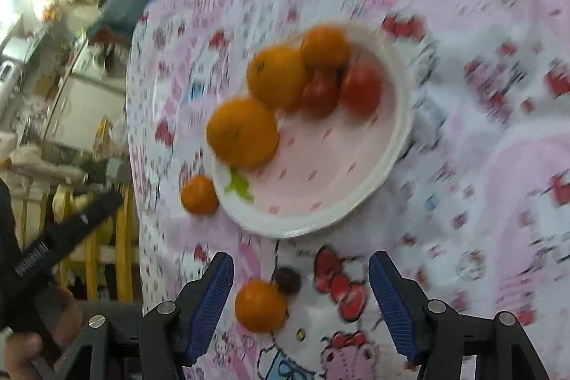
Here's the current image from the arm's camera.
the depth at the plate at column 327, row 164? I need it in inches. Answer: 8.1
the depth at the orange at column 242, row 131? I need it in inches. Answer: 8.0
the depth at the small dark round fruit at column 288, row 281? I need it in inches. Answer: 7.6
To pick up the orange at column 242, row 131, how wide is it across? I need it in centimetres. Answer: 6.2
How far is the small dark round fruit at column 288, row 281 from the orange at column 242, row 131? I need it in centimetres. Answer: 12.5
